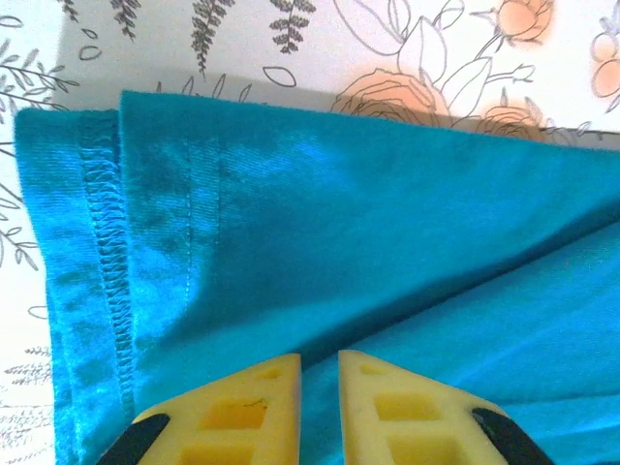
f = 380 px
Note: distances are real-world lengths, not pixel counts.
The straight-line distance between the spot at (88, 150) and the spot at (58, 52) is 3 cm.
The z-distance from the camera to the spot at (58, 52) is 9 cm.
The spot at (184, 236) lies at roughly 9 cm from the camera.
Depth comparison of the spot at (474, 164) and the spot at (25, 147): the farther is the spot at (474, 164).
